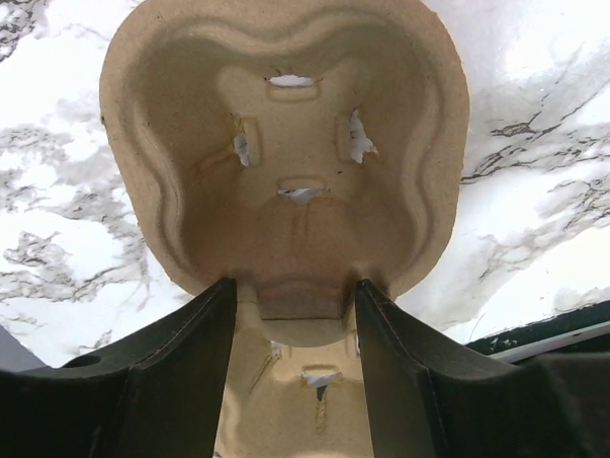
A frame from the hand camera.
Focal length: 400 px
In the depth comparison of the spot at (95, 259) and the cup carrier near (290, 143), the closer one is the cup carrier near (290, 143).
In this image, the depth of the spot at (448, 342) is roughly 0.086 m.
From the lens, the spot at (108, 247) is about 0.194 m away.
Between the spot at (353, 414) and the spot at (349, 197), the one that comes first in depth is the spot at (349, 197).
The spot at (173, 414) has a depth from the camera of 0.081 m.
Seen from the camera, the spot at (320, 329) lies at a depth of 0.149 m.
As the crow flies, the cup carrier near (290, 143) to the spot at (353, 414) is 0.138 m.
